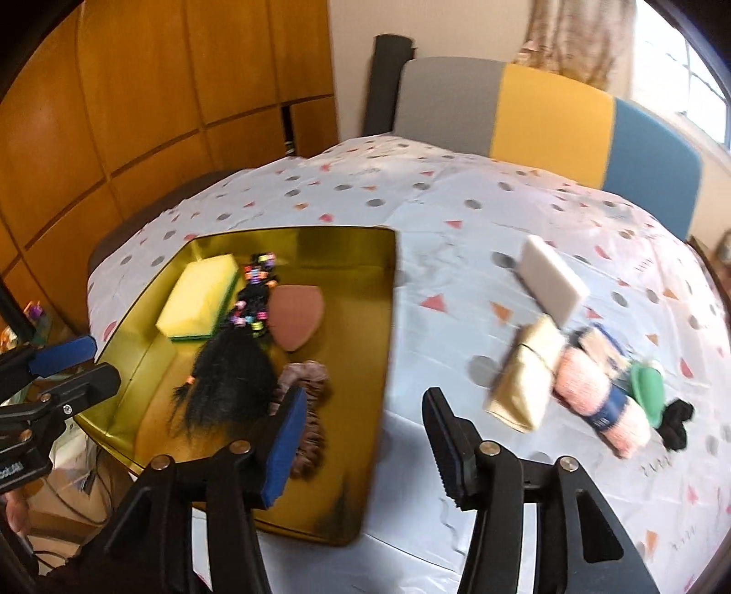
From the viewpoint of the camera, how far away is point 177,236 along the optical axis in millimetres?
448

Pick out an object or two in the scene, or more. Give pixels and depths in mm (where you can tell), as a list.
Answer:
- black scrunchie [675,422]
- pink rolled towel [603,407]
- beige pouch [529,379]: 189 mm
- white sponge [555,285]: 244 mm
- tablecloth [457,205]: 441 mm

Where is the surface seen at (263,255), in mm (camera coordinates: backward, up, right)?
(-255, 61, -96)

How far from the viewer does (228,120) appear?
79.4 centimetres

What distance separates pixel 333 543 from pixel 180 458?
161 millimetres

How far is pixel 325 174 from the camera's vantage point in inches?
21.82

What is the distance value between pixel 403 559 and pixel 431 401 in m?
0.127

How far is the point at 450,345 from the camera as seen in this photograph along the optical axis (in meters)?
0.247

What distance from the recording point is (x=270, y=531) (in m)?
0.110

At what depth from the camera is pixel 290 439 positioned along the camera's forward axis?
0.295 feet

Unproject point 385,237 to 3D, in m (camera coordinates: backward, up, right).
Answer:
(-0.288, 0.086, 0.023)

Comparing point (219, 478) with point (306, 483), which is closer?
point (219, 478)

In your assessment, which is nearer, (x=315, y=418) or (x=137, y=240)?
(x=315, y=418)

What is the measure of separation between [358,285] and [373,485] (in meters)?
0.201

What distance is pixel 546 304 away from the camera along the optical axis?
0.266 m

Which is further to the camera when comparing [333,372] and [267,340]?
[267,340]

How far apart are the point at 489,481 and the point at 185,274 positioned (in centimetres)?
35.3

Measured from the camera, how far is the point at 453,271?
1.030 feet
